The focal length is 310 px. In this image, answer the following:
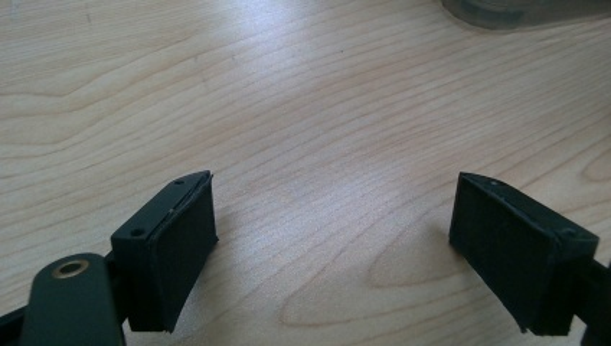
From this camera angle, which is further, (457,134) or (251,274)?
(457,134)

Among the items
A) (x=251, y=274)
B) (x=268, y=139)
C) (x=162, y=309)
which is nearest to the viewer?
(x=162, y=309)

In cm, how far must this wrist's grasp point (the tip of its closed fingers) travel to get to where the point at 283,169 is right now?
2.0

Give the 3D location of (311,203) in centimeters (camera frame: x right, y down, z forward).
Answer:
(0.3, 1.1, 10.7)

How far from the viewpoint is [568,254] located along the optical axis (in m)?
0.058

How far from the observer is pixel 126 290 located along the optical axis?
2.46 inches

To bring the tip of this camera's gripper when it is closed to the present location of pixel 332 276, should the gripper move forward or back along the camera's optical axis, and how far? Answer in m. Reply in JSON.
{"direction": "back", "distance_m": 0.017}

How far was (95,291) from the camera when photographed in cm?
5.4

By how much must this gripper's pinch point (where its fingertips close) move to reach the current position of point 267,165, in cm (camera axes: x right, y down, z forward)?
(-2.4, -0.9, 0.2)

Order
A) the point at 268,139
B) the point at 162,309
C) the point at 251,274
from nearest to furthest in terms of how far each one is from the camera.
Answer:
1. the point at 162,309
2. the point at 251,274
3. the point at 268,139

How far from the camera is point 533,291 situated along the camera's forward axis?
0.063 m

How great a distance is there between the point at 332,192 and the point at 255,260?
34 millimetres

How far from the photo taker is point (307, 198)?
0.354ft

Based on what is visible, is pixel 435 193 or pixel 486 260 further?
pixel 435 193

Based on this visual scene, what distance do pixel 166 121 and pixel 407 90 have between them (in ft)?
0.327

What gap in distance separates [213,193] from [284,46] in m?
0.078

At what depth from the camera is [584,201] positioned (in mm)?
107

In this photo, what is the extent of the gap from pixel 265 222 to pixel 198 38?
0.326 feet

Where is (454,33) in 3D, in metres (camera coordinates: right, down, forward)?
(0.072, -0.066, 0.149)

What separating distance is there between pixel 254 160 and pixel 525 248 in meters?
0.085

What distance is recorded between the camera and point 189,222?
0.074 meters

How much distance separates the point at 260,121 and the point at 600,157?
0.129 metres

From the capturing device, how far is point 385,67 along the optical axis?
0.138 metres

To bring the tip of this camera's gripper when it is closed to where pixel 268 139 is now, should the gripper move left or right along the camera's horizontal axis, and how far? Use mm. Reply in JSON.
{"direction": "left", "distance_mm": 24}

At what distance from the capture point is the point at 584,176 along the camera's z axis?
11.1 centimetres

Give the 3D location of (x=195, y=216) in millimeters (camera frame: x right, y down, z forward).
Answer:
(-27, 11, 78)

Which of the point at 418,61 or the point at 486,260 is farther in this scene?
the point at 418,61
